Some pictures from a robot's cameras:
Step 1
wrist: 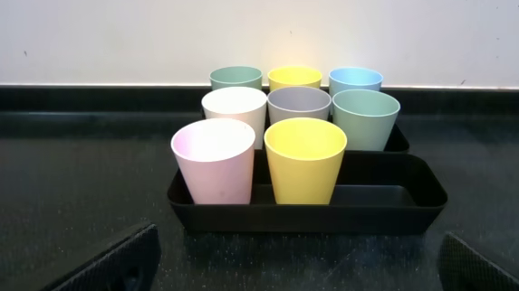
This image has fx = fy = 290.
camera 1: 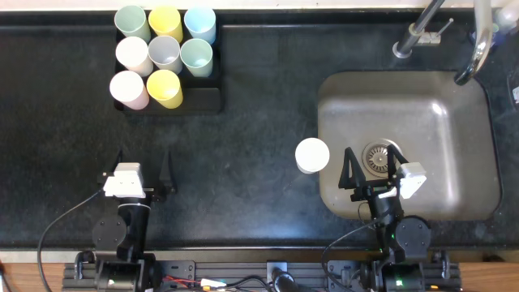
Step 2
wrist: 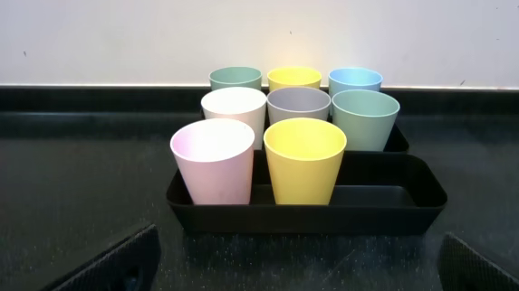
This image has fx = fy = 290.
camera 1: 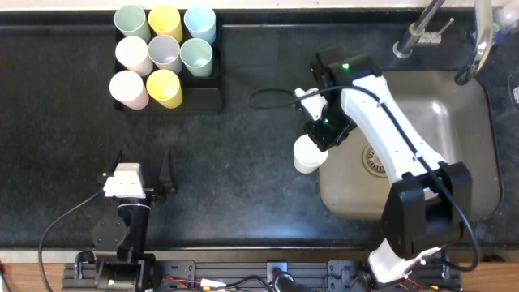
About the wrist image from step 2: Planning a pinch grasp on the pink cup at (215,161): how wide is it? 6.6 cm wide.
